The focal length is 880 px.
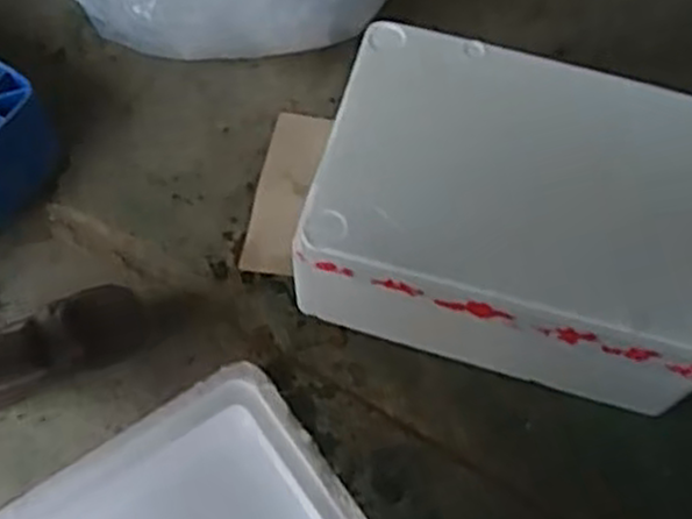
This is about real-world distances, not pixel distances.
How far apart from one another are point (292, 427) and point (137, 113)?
2.200 feet

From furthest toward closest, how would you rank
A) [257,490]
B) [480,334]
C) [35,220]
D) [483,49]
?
[35,220] > [480,334] > [483,49] > [257,490]

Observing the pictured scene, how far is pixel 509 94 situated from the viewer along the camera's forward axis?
3.073 feet

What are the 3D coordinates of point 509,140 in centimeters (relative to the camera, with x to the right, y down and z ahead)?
(17.5, -12.7, 93.6)

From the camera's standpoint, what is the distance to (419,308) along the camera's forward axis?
3.516ft

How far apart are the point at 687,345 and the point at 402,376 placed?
34.0 cm

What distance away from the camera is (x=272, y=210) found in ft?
3.721

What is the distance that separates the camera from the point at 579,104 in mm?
919

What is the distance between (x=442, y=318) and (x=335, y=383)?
150 mm

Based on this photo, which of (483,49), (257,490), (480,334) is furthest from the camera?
(480,334)

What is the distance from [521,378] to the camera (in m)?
1.022

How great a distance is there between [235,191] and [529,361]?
0.434 metres

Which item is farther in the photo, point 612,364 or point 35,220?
point 35,220

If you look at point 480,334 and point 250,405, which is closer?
point 250,405

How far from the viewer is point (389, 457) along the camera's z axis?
1.006 meters

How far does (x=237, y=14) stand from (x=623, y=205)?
48.7cm

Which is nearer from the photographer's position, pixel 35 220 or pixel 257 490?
pixel 257 490

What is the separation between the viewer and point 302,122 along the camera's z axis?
3.898 feet

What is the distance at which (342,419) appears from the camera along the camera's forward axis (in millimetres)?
1025

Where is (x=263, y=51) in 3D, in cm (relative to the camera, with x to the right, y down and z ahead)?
(-11.0, -27.6, 117.3)

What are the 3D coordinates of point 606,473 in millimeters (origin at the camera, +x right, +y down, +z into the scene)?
(286, 234, 966)

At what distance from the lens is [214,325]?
1081mm

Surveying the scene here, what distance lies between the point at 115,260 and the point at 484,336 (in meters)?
0.470
